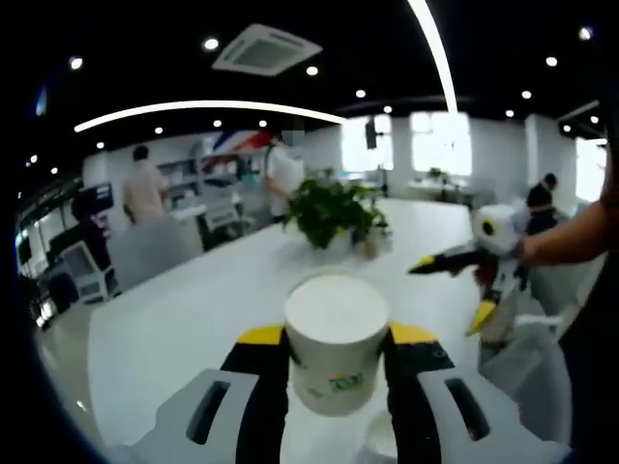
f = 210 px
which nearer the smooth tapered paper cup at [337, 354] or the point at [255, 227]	smooth tapered paper cup at [337, 354]
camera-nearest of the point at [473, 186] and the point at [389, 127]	point at [473, 186]
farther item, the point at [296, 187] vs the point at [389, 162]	point at [389, 162]
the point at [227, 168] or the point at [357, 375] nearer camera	point at [357, 375]
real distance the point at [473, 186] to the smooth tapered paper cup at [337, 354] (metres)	5.64
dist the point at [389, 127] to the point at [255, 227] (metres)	4.83
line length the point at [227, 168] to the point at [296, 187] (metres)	4.22
